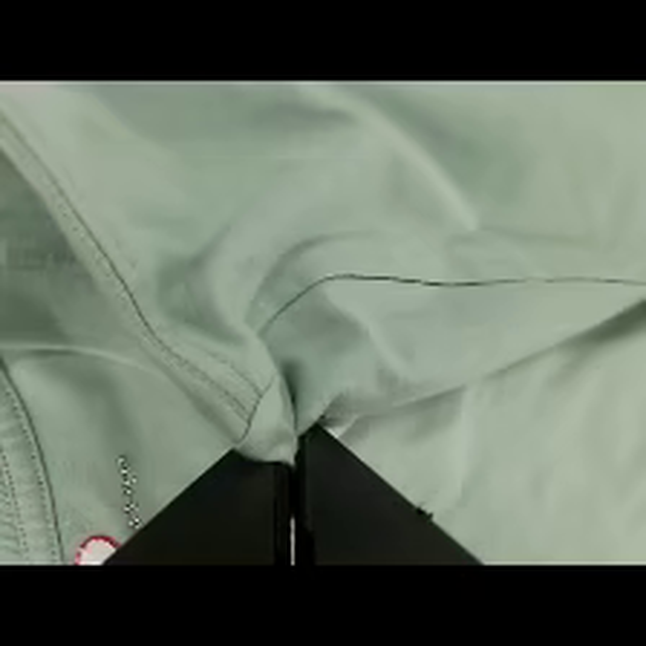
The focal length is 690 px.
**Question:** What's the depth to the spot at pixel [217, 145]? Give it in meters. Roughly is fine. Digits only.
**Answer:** 0.21

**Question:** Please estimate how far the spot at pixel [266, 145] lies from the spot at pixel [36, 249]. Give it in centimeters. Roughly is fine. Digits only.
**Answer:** 7

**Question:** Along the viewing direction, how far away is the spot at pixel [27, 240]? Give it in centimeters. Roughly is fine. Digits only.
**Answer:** 19

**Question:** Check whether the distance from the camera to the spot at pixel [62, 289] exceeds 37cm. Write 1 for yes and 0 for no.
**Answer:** 0

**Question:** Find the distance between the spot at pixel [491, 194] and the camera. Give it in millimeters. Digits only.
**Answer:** 240

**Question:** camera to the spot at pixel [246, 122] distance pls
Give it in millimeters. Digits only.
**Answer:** 203

